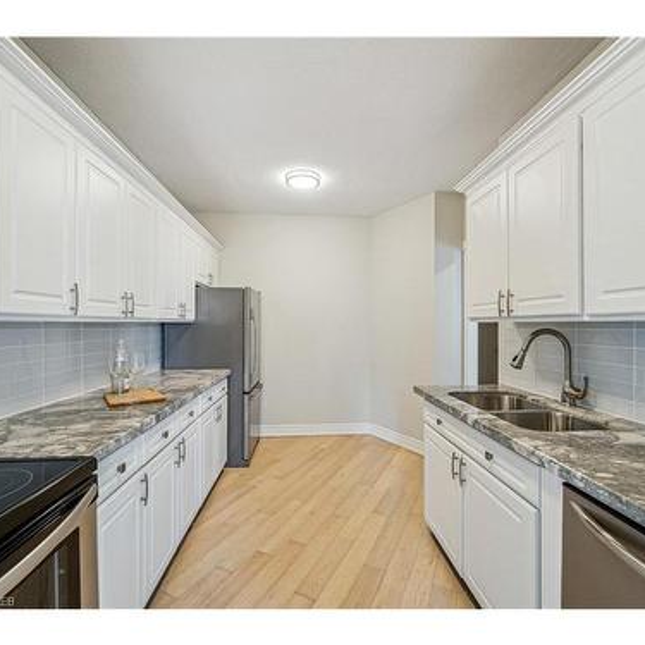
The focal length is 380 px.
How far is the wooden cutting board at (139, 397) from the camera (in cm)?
206.7
